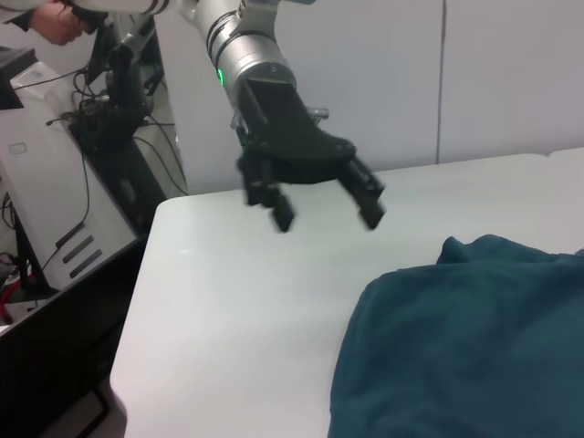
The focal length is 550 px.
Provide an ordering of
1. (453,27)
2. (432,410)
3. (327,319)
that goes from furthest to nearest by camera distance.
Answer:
(453,27) > (327,319) > (432,410)

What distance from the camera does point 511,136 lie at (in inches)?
33.61

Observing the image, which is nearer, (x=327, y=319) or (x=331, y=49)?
(x=327, y=319)

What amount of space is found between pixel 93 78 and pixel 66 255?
0.608 m

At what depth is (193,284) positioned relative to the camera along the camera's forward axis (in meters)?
0.624

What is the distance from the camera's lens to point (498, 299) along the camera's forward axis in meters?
0.530

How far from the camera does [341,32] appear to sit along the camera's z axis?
0.759 meters

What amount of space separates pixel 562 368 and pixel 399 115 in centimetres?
46.4

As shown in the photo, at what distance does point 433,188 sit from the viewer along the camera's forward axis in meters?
0.782

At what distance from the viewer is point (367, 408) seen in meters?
0.436

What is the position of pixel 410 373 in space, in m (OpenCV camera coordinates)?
(0.094, 0.129, 0.467)

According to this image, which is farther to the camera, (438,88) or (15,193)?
(15,193)

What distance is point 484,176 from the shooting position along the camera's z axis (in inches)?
31.49

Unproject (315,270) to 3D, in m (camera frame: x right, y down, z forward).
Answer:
(0.020, 0.057, 0.625)

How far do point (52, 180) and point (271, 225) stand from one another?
4.054ft

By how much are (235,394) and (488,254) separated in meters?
0.313

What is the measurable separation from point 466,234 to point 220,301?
303mm

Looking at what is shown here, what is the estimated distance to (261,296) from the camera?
59.2 centimetres

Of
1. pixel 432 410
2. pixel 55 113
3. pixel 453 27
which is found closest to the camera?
pixel 432 410

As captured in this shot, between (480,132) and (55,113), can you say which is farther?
(55,113)

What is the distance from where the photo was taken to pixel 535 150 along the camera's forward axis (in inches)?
34.24

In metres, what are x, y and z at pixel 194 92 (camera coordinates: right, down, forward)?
(-0.147, -0.184, 0.795)

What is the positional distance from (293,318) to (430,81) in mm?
432
